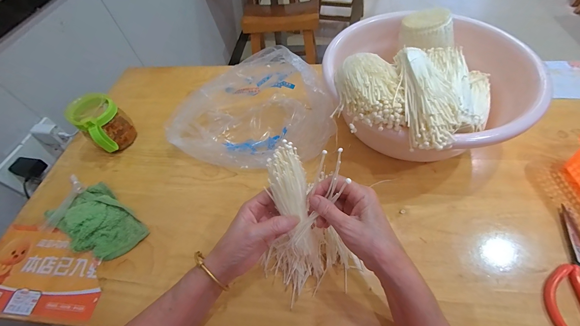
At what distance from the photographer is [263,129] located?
512 millimetres

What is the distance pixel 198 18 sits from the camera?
1311mm

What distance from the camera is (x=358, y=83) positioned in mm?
345

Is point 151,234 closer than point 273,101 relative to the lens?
Yes

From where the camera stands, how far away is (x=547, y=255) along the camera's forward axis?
36.3 cm

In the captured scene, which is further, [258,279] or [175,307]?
[258,279]

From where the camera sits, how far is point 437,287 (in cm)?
35.0

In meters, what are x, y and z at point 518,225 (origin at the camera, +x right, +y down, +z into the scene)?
(0.353, 0.097, 0.392)

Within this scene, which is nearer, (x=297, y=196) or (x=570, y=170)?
(x=297, y=196)

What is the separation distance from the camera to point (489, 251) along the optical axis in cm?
37.3

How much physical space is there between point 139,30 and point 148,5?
0.399 feet

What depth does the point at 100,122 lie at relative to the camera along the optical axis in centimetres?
46.6

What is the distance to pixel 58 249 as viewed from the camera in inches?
16.50

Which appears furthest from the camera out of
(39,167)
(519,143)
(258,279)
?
(39,167)

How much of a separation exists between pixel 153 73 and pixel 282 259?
634mm

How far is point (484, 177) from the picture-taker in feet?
1.47

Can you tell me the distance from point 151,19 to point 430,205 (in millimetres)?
1189

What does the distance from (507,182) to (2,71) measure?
1.01 m

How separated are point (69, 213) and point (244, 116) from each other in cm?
35.0

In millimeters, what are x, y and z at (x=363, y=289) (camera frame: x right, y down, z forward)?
(103, 176, 353)

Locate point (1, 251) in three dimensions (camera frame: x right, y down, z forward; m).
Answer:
(-0.484, 0.148, 0.425)

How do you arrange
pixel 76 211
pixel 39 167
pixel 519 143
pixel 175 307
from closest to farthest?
pixel 175 307, pixel 76 211, pixel 519 143, pixel 39 167

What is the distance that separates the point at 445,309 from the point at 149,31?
4.126 feet
